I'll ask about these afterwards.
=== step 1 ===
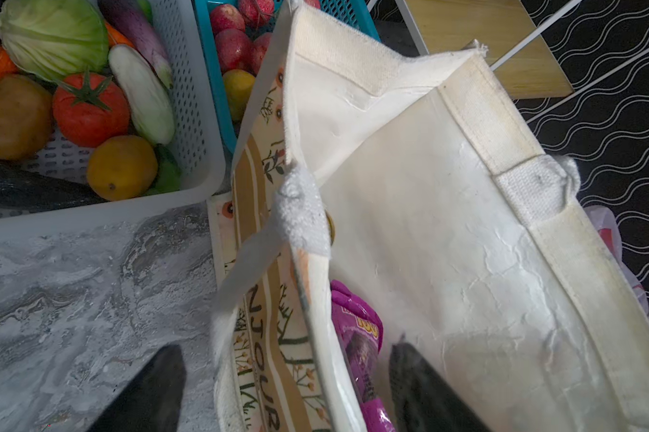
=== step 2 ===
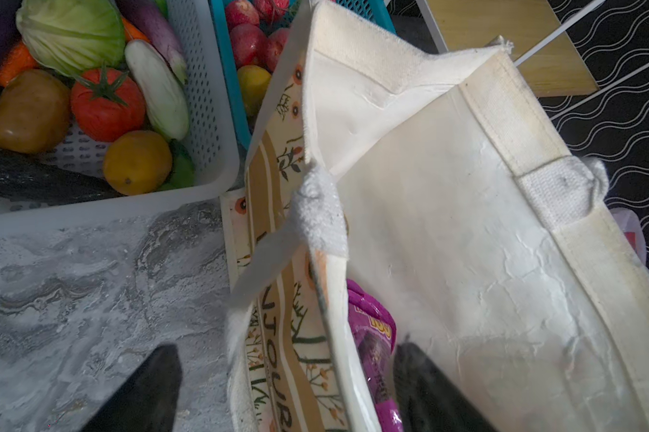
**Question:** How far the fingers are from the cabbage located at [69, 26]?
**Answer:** Distance from the claw tips to the cabbage located at [69, 26] is estimated at 14.9 inches.

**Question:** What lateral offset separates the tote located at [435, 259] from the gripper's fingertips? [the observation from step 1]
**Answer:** The arm's lateral step to align the jaws with the tote located at [435, 259] is 5.4 inches right.

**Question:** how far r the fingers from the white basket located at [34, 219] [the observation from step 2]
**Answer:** Straight-line range from the fingertips to the white basket located at [34, 219]: 9.8 inches.

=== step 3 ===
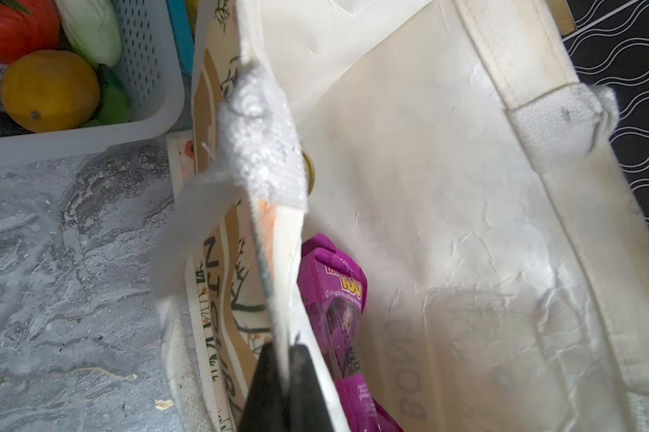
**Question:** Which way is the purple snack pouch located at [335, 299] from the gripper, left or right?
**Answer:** For alignment with the purple snack pouch located at [335, 299], the direction of travel is right.

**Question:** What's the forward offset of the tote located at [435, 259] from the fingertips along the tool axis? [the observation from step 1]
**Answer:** Ignoring sideways offset, the tote located at [435, 259] is ahead of the fingertips along the tool axis by 6.8 inches.

